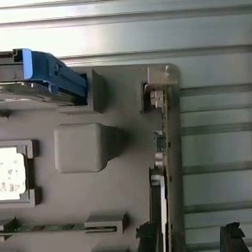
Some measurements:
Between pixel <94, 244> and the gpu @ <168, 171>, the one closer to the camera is the gpu @ <168, 171>.
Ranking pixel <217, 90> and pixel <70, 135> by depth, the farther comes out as pixel <217, 90>.
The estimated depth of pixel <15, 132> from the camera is 35.3 cm.
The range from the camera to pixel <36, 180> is 35.1 cm.
